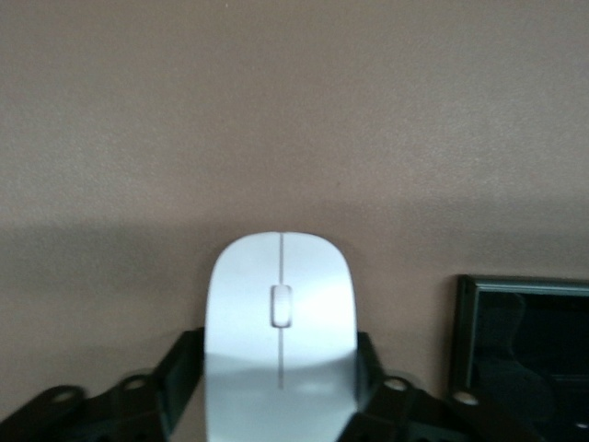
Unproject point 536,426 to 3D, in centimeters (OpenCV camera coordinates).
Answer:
(9.7, 8.2, 14.4)

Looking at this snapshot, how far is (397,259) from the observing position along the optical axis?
0.150m

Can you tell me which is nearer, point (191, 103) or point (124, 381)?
point (124, 381)

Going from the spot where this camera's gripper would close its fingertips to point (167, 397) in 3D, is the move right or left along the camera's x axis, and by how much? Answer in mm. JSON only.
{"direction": "left", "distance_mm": 34}

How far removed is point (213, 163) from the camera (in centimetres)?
14.7

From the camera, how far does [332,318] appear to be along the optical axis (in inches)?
5.02

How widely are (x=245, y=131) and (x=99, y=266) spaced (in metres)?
0.084

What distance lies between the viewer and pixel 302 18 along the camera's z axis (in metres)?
0.144

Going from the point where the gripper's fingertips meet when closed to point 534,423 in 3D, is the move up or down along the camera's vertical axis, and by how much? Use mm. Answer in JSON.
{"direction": "down", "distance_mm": 18}

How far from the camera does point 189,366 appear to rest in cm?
14.2

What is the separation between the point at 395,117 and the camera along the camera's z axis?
147 mm

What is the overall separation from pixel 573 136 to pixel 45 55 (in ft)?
0.723

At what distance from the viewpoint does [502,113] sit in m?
0.147

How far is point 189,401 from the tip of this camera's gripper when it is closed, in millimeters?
41

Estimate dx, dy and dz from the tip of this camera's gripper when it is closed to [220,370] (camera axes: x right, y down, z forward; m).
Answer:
(-0.016, -0.012, -0.042)

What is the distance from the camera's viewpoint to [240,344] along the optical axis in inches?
4.87

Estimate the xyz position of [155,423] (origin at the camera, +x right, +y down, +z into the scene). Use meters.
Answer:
(-0.035, 0.049, 0.087)

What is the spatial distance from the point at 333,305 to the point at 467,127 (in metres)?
0.092

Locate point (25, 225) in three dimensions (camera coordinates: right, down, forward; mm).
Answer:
(-114, 0, 149)

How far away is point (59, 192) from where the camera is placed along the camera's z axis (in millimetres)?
148

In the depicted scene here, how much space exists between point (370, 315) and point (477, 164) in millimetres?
78

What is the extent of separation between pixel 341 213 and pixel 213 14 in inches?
3.78

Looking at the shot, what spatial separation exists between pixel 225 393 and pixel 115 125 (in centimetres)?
11.3

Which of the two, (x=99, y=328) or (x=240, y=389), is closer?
(x=240, y=389)

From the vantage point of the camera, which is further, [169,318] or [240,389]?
[169,318]
